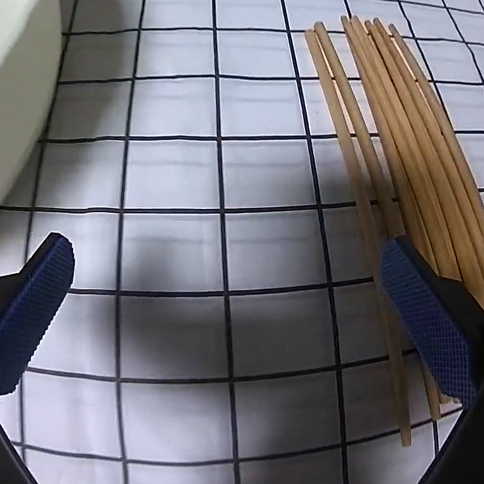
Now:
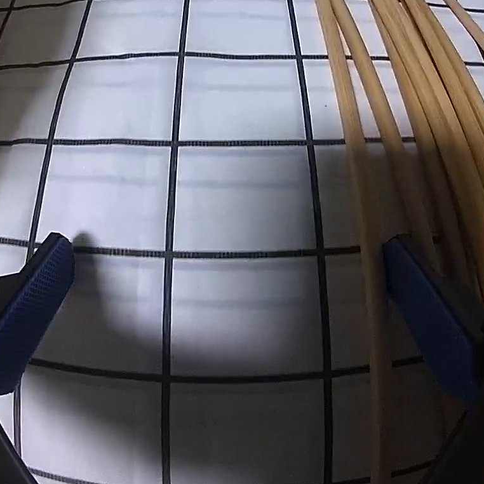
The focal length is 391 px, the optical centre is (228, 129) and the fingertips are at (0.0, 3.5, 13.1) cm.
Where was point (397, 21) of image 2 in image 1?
[367, 53]
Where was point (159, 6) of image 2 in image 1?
[194, 38]
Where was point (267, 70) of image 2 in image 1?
[276, 88]
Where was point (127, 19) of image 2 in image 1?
[172, 48]
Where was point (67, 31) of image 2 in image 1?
[124, 55]
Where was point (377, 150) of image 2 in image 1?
[354, 144]
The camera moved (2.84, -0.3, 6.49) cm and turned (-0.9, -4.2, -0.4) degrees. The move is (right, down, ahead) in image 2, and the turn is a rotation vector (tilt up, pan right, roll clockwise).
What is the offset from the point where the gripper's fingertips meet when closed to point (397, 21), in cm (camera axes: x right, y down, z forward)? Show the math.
In image 1: (367, 53)
Lens distortion: too large to triangulate
Estimated depth ≈ 16.4 cm
Right of the camera ≈ 7.8 cm
Down from the camera ≈ -5.0 cm
Offset = (right, down, depth) - fingertips = (7.8, -5.0, 16.4) - (0.0, 3.5, 13.1) = (7.8, -8.5, 3.3) cm
Between the fingers? no
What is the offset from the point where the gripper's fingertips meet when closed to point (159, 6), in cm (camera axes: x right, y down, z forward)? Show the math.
In image 1: (194, 38)
Lens distortion: small
Corrected for the turn = (194, 38) rotated by (0.9, 4.2, 0.4) degrees = (223, 32)
Shift in x = 223 - 159 = 64 px
Pixels from centre = 223 - 228 = -5 px
Depth = (focal length · move right - pixels from centre · move ahead) / shift = (391 · 2.84 - (-5) · 6.49) / 64 = (1110.44 - (-32.45)) / 64 = 1142.89 / 64 = 17.9 cm
Right of the camera ≈ -3.3 cm
Down from the camera ≈ -5.9 cm
Offset = (right, down, depth) - fingertips = (-3.3, -5.9, 17.9) - (0.0, 3.5, 13.1) = (-3.3, -9.4, 4.8) cm
Between the fingers? no
